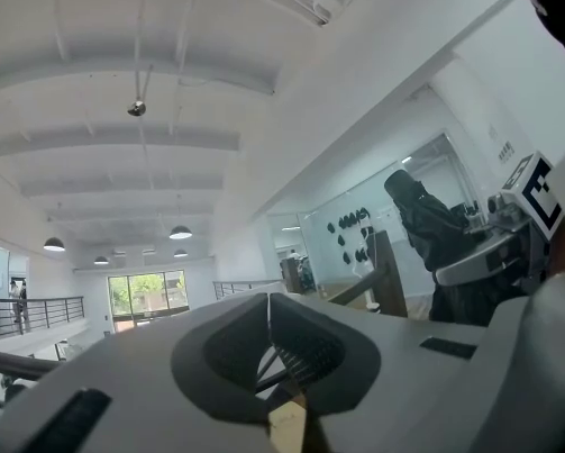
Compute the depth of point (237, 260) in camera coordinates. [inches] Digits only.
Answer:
174.3
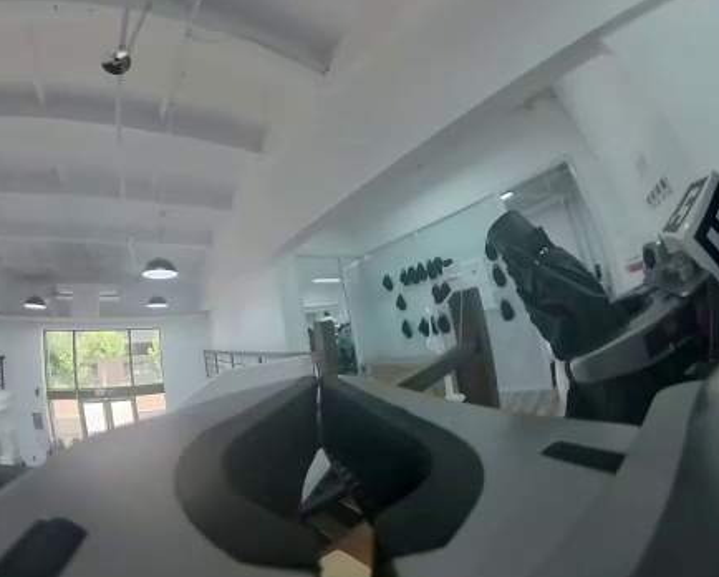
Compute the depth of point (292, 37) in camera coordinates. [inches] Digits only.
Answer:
58.8
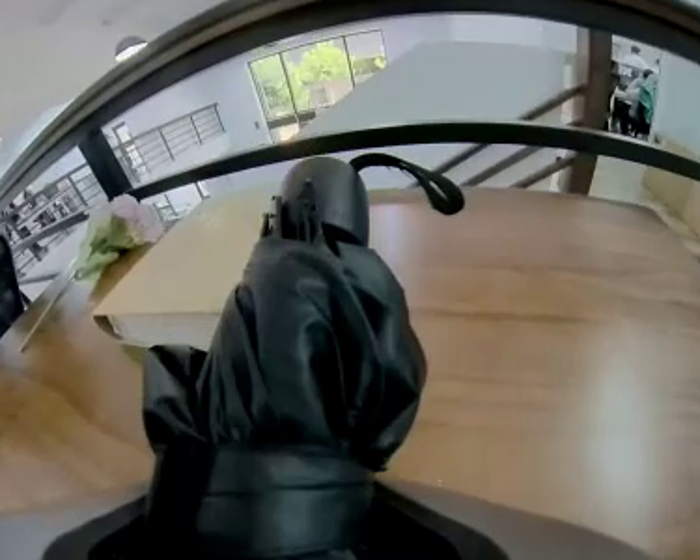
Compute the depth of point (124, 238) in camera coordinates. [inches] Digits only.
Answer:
14.1
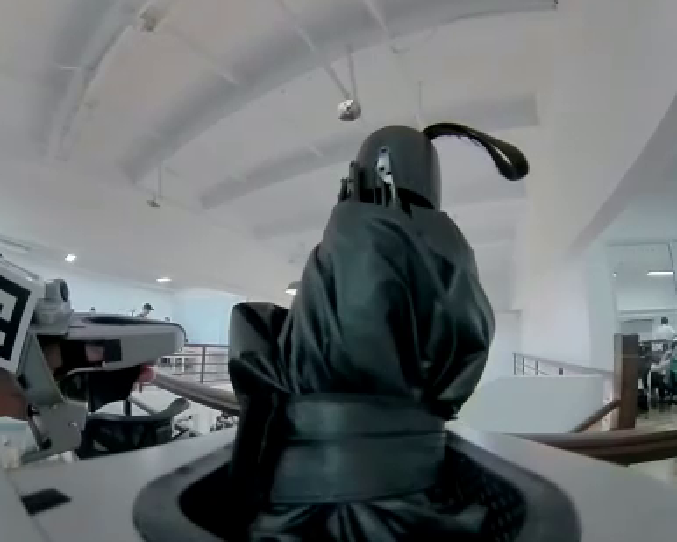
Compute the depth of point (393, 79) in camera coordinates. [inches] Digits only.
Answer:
89.6
